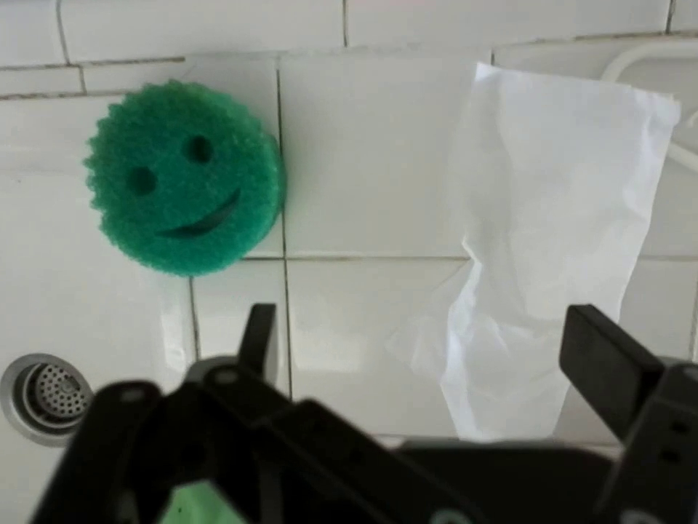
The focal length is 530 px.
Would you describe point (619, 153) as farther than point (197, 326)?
No

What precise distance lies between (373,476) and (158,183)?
0.216 metres

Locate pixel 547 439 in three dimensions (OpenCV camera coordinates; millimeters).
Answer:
(115, 104, 319)

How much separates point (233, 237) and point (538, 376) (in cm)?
18.7

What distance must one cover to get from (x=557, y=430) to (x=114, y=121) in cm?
29.5

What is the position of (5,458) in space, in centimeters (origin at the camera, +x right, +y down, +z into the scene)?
(-34.6, 19.8, 52.0)

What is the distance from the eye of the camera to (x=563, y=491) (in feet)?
0.286

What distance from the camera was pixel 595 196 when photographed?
0.285 m

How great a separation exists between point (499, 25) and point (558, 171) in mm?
80

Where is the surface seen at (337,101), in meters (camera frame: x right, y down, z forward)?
(-0.006, -0.086, 0.284)

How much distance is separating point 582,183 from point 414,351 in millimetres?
128

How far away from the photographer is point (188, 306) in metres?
0.318

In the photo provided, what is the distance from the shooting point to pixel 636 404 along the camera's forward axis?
129 millimetres

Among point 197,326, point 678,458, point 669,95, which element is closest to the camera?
point 678,458

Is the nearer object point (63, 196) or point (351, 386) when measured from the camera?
point (351, 386)

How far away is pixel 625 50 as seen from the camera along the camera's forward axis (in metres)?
0.268

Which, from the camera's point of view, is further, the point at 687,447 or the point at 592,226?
the point at 592,226

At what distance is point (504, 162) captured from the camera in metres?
0.284

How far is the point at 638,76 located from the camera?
270 millimetres

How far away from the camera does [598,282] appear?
29.5cm

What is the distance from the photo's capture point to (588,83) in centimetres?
27.2

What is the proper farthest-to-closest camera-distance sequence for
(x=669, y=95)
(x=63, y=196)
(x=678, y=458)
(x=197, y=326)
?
(x=63, y=196) > (x=197, y=326) > (x=669, y=95) > (x=678, y=458)

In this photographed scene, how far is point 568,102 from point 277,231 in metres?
0.166
